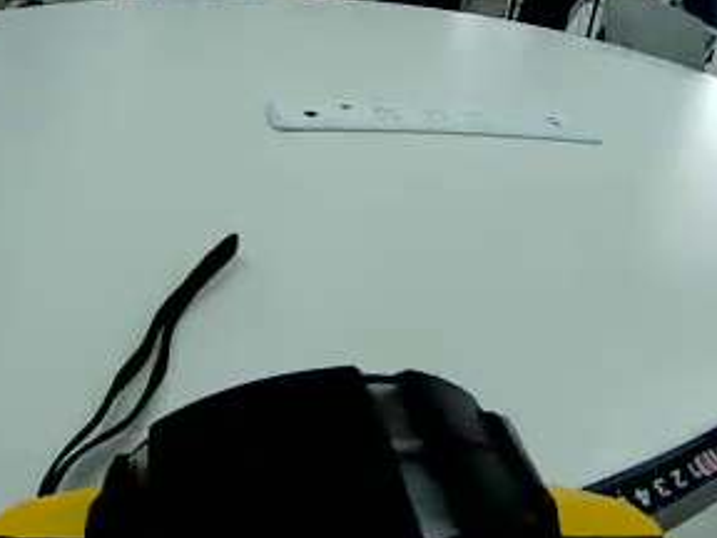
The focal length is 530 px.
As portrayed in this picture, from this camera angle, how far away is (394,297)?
8.85 inches

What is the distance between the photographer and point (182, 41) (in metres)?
0.52

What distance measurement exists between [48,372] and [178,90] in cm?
29.2

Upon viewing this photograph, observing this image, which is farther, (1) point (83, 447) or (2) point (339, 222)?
(2) point (339, 222)

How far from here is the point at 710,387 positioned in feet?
0.67

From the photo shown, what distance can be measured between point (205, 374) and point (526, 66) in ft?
2.03

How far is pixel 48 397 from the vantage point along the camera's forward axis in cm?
15.4

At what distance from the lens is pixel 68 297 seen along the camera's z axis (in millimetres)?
193

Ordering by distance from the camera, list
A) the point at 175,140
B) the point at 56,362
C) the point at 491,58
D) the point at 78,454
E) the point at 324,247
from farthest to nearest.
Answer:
the point at 491,58 > the point at 175,140 > the point at 324,247 > the point at 56,362 > the point at 78,454

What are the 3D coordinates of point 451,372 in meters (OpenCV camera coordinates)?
(0.035, 0.039, 0.195)

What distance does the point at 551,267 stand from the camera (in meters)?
0.26

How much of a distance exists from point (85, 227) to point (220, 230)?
0.07 metres

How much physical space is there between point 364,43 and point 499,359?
1.603 feet

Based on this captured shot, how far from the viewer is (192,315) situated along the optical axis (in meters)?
0.20

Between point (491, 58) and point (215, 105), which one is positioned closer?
point (215, 105)

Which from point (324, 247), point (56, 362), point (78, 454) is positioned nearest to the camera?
point (78, 454)

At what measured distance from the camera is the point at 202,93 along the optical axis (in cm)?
39.0

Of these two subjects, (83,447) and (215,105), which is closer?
(83,447)

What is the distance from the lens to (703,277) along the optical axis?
0.28m

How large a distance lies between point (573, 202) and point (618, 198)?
5.1cm

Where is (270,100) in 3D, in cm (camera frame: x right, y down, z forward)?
(-6.8, -13.0, 38.8)

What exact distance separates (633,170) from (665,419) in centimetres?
28.0

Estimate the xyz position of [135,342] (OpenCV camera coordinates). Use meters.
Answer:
(-0.083, 0.028, 0.182)
